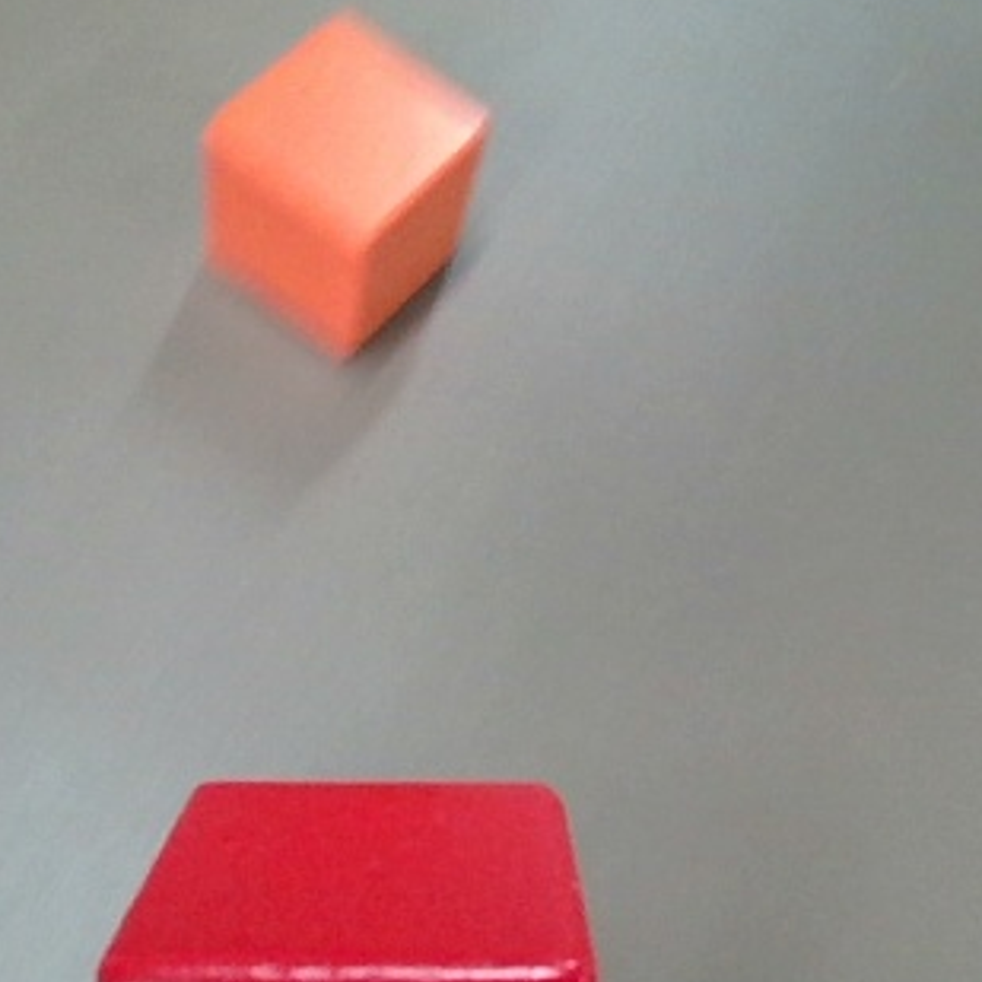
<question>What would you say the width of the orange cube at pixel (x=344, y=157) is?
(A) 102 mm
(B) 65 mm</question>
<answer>B</answer>
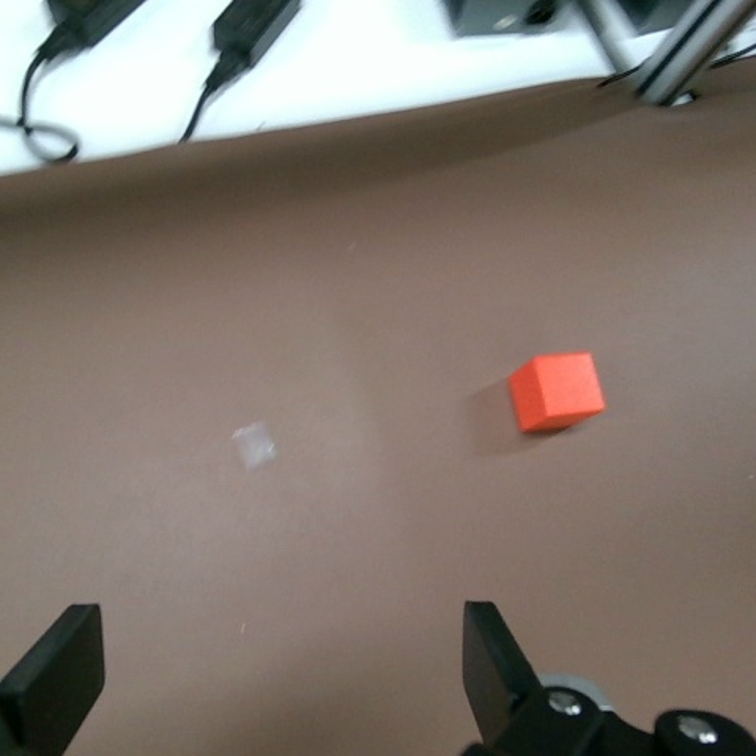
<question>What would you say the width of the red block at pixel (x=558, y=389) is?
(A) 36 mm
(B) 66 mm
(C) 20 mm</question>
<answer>B</answer>
